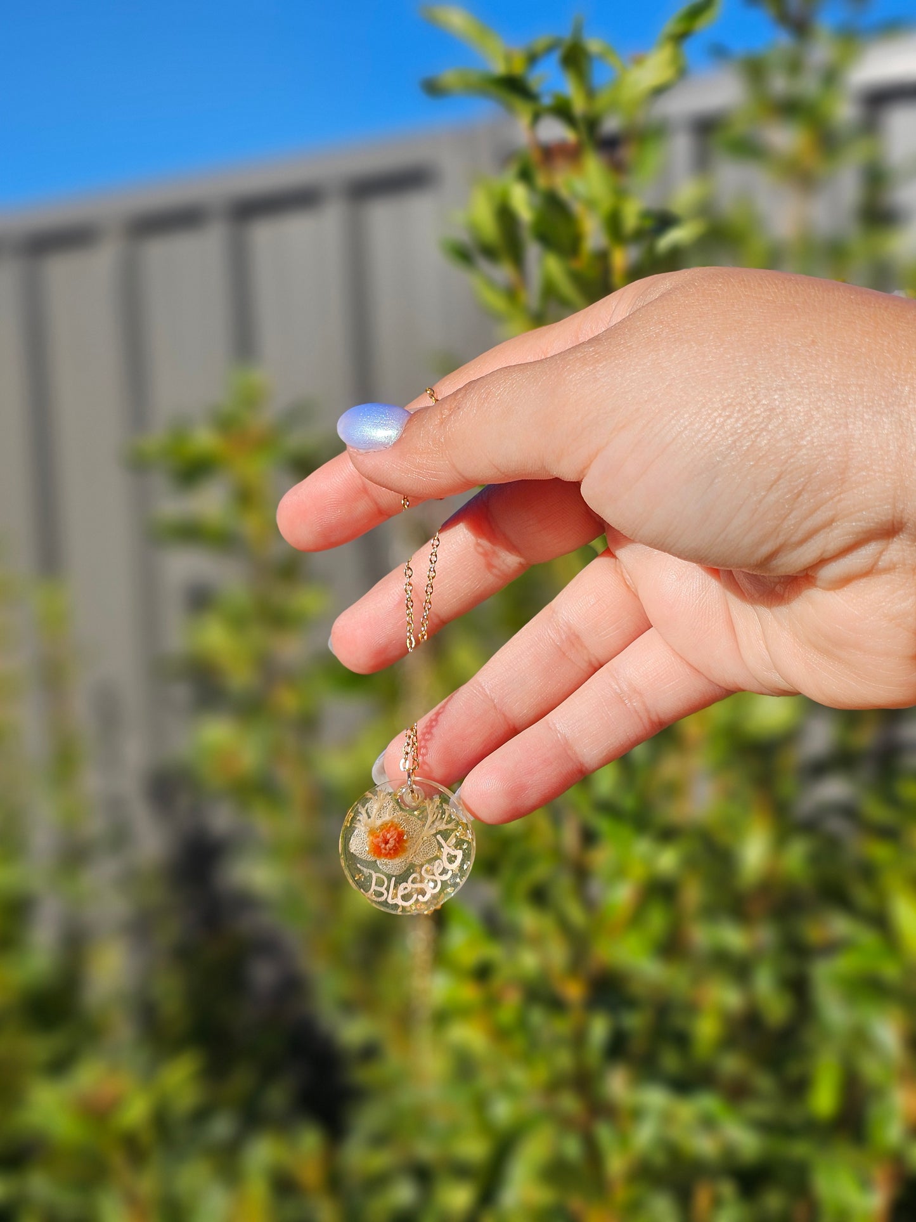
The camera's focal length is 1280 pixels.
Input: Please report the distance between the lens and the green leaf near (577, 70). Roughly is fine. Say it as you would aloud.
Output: Five hundred twenty-eight millimetres.
